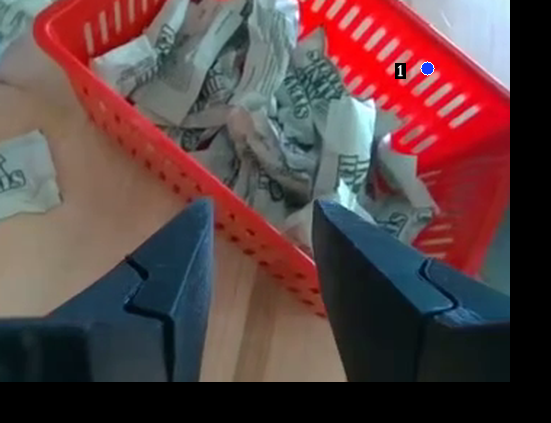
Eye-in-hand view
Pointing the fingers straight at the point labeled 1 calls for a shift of 2.7 in right and 0.7 in up.
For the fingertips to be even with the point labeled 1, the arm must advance 3.5 in.
